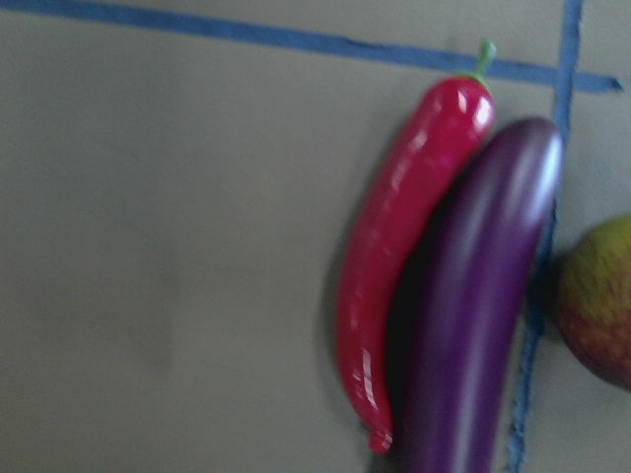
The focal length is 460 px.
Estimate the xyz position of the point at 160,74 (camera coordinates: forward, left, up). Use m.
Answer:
(0.217, 0.074, 0.078)

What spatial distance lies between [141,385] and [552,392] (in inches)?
7.61

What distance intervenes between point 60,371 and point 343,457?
0.136 metres

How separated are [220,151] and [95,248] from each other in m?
0.073

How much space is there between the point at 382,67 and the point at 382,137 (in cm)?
3.4

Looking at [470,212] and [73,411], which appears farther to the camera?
[73,411]

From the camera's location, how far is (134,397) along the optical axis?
21.1cm

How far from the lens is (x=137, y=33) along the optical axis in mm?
217

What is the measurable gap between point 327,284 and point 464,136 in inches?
3.51

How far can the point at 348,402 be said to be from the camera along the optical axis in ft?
0.703

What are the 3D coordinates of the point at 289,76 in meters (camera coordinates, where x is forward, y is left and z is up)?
(0.219, 0.013, 0.078)

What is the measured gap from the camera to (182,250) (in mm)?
214

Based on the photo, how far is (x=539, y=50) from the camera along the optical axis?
0.224 metres

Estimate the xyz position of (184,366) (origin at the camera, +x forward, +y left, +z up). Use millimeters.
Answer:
(212, 61, -59)

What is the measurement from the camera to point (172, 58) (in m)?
0.217

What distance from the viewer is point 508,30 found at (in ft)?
0.736

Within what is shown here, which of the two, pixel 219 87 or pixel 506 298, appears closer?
pixel 506 298

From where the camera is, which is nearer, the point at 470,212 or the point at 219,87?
the point at 470,212

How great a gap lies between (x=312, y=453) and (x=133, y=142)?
167 mm

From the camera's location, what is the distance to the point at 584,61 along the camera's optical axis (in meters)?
0.225

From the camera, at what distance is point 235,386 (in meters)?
0.213
